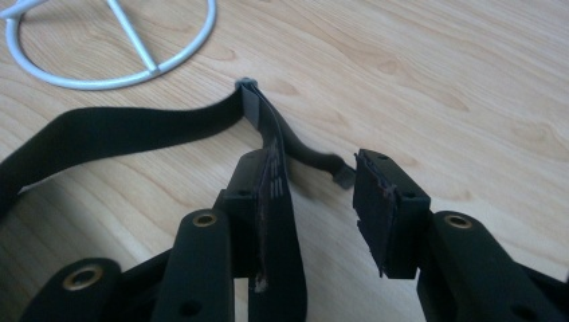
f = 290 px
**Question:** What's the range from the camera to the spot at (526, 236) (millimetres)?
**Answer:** 153 mm

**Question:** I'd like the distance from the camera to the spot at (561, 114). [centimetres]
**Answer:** 19.1 cm

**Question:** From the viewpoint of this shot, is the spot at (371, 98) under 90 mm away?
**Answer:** no

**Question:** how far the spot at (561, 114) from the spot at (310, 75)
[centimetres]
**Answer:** 16.7 cm

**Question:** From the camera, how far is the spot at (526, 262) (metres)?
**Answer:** 0.147 m

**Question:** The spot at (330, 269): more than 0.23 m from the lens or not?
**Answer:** no

